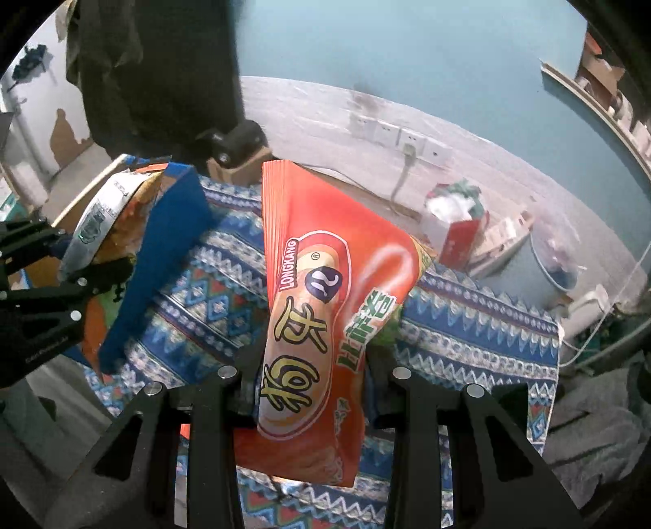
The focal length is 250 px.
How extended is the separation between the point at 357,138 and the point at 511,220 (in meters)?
0.59

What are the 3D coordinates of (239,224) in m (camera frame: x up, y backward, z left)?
(0.059, -0.370, 0.116)

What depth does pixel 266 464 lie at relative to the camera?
0.06 meters

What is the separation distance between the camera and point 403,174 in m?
0.81

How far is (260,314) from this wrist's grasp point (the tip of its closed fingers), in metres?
0.20

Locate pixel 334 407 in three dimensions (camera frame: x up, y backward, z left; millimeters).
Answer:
(-52, -80, -7)

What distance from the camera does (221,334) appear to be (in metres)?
0.29

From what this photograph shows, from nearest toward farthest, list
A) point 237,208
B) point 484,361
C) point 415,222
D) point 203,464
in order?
point 203,464 → point 484,361 → point 237,208 → point 415,222

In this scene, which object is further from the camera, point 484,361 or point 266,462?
point 484,361

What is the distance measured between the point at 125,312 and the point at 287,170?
298 millimetres

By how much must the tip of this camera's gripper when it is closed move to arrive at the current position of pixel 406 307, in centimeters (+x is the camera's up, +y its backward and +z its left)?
(-2.4, -19.3, -12.3)

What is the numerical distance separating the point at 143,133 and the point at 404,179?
925 mm

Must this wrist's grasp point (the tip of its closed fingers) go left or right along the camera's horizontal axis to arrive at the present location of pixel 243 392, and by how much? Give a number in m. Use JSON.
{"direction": "left", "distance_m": 0.024}

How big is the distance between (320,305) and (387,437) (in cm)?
25.9

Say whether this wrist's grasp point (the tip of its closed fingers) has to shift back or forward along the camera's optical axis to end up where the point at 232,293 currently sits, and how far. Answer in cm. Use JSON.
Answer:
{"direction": "forward", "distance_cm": 19.2}

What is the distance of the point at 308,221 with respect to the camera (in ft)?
0.33

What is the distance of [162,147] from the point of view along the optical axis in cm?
71.2

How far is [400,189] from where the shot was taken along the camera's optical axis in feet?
2.83

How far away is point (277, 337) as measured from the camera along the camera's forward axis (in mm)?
79

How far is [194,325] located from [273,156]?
970 millimetres

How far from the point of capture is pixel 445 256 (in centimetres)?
68.0

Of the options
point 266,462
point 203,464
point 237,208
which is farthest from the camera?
point 237,208

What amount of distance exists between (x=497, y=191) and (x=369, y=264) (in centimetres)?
81.3

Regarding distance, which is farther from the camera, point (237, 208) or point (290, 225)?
point (237, 208)

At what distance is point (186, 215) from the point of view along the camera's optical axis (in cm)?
32.8

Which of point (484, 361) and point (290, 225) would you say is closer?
point (290, 225)

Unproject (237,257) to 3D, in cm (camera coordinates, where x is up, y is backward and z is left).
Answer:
(0.8, -34.5, 10.9)
